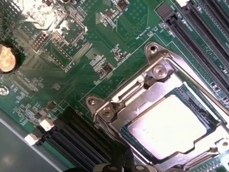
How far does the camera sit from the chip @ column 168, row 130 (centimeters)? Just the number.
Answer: 14.6
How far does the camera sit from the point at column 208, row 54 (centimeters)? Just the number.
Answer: 12.9
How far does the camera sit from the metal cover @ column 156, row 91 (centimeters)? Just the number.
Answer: 13.7
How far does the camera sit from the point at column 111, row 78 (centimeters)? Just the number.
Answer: 14.5
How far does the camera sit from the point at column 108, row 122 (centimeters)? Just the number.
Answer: 15.2
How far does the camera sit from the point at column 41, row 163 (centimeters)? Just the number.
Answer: 16.6
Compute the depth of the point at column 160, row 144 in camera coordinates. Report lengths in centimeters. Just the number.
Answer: 15.2
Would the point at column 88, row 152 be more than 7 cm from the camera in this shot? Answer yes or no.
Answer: Yes.
